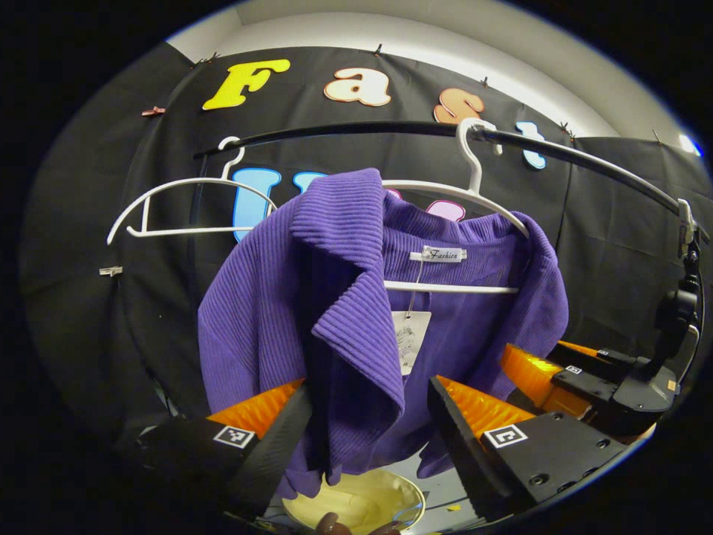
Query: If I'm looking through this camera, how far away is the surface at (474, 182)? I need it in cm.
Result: Around 17.0 centimetres.
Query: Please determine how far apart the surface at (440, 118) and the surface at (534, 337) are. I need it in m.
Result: Around 0.801 metres.
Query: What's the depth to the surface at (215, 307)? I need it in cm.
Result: Around 14.4 centimetres.
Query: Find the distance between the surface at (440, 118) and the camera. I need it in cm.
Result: Around 62.2 centimetres.
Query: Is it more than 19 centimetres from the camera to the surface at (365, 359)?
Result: No.
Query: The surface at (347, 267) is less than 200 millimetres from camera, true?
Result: Yes.
